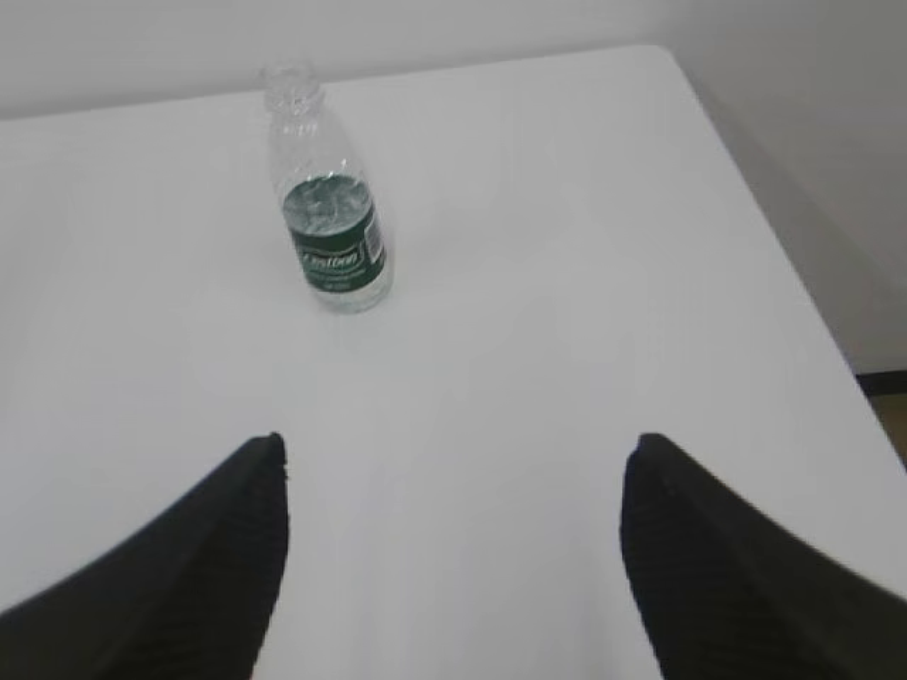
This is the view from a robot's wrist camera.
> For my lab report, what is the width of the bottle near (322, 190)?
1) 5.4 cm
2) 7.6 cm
1
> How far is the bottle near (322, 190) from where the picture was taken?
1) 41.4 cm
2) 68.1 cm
1
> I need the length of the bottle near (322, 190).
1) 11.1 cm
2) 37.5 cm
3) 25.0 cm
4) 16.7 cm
4
